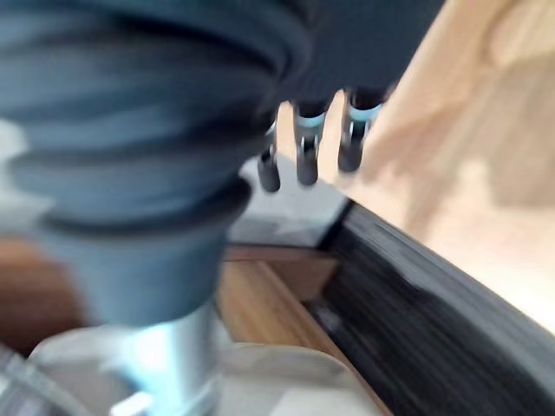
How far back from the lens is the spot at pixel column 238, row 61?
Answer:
63 millimeters.
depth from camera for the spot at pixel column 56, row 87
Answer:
69 millimeters.
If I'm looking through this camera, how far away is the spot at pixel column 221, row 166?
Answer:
85 millimeters.
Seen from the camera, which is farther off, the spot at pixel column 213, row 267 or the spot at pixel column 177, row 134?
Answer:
The spot at pixel column 213, row 267.
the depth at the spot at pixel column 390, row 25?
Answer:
77 millimeters.
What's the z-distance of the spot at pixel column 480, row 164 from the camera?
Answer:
274 millimeters.
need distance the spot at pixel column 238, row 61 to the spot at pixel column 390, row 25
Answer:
48 millimeters.
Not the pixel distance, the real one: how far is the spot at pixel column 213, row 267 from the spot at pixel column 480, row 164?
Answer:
289 millimeters.
